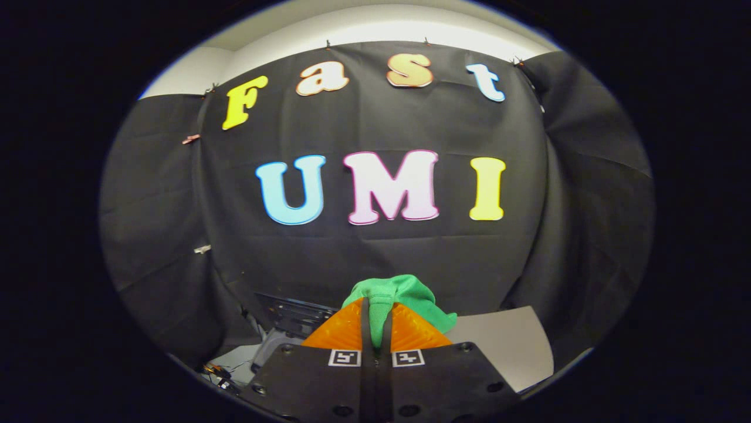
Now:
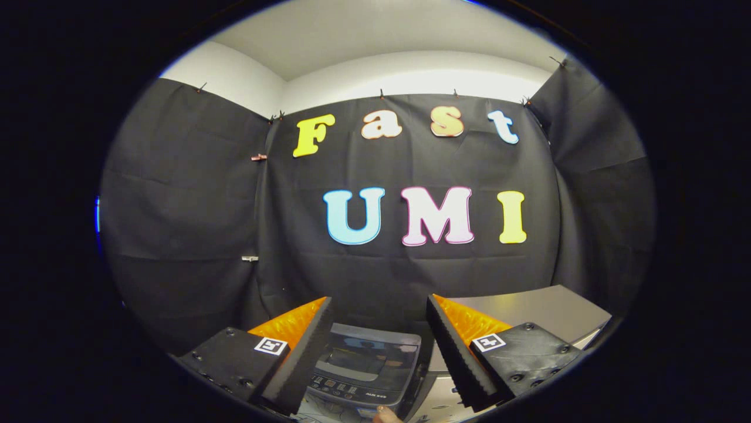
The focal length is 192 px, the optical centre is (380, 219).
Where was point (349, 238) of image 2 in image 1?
[289, 217]
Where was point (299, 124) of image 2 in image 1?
[229, 93]
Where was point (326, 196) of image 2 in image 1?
[259, 171]
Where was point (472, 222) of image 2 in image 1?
[436, 194]
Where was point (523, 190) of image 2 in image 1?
[505, 158]
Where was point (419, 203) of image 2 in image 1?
[368, 172]
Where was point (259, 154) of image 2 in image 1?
[189, 136]
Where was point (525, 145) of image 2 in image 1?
[512, 105]
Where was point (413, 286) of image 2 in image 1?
[368, 269]
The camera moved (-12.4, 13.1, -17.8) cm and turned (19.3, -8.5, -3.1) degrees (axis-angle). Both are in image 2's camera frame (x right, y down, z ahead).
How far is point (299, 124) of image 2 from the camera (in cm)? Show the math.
In image 1: (229, 93)
Lens distortion: too large to triangulate
Depth ~ 109.2 cm
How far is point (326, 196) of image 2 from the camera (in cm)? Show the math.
In image 1: (259, 171)
Lens distortion: too large to triangulate
Depth ~ 99.3 cm
